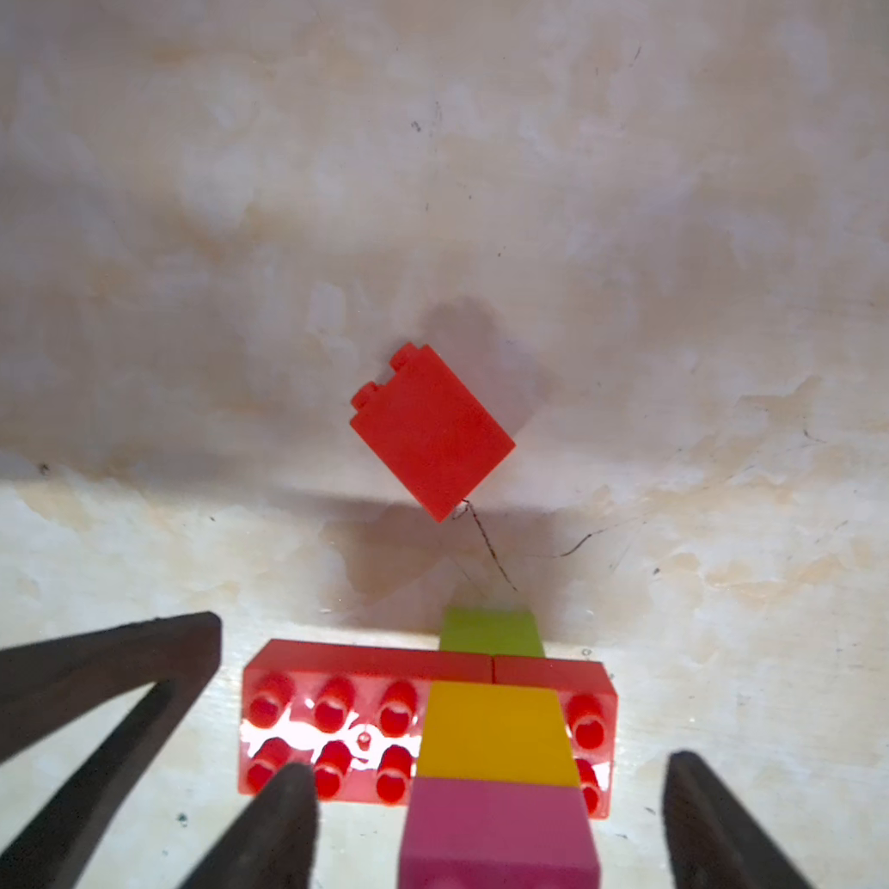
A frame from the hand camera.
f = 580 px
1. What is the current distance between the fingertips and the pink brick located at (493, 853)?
0.3in
